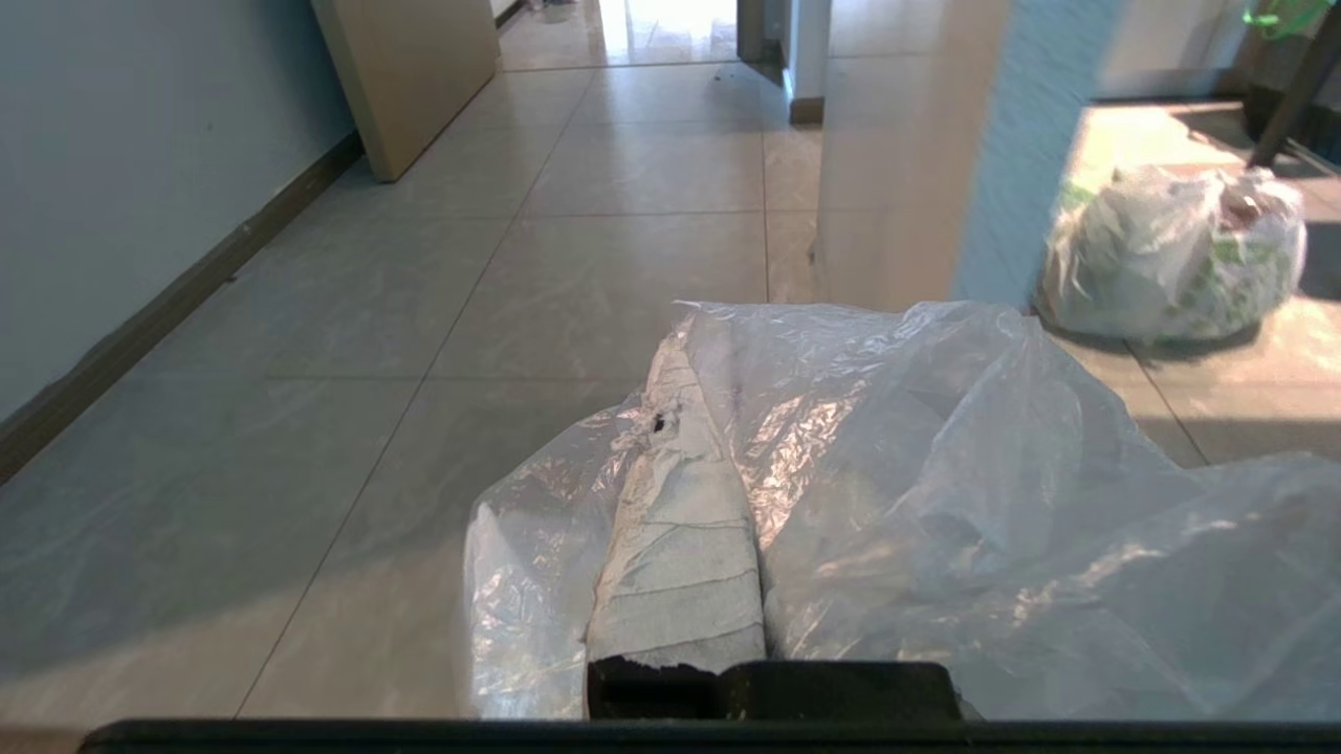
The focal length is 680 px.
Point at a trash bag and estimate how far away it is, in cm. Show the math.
Pixel: (1175, 254)
Opposite edges: (1170, 339), (1171, 176)
Size in pixels = √((1171 − 1170)² + (339 − 176)²) = 163 px
True size ≈ 26.3 cm
Depth = focal length × true size ÷ size in pixels = 680 × 26.3 ÷ 163 = 109.7 cm
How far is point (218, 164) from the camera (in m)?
1.51
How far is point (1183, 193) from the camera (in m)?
1.07
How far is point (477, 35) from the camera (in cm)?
240.8
